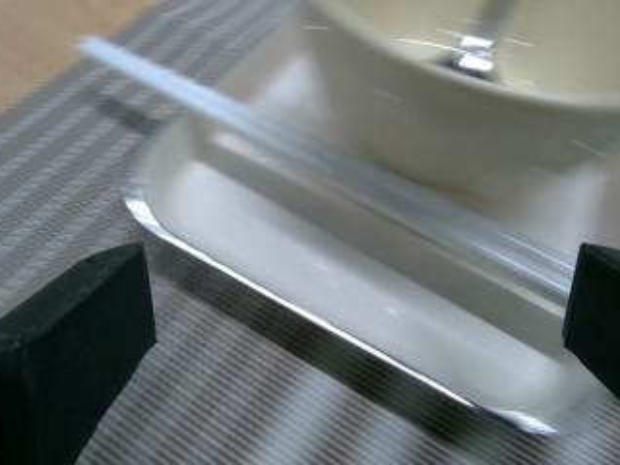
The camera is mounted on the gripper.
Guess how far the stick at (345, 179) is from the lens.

Measured from the camera, the stick at (345, 179) is 153 mm away.

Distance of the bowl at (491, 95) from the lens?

The distance from the camera to the bowl at (491, 95) is 85 mm.

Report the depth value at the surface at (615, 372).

In camera coordinates, the surface at (615, 372) has a depth of 74 mm.

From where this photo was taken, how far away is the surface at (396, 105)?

The surface at (396, 105) is at a depth of 100 mm.

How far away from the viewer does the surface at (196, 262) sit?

The range from the camera to the surface at (196, 262) is 136 mm.

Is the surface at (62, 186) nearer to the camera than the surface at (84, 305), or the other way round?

For the surface at (84, 305) versus the surface at (62, 186), closer to the camera is the surface at (84, 305).

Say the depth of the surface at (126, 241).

From the viewpoint of this photo, the surface at (126, 241) is 139 mm away.

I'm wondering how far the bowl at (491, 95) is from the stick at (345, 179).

Between the stick at (345, 179) and the bowl at (491, 95), the distance is 73 mm.

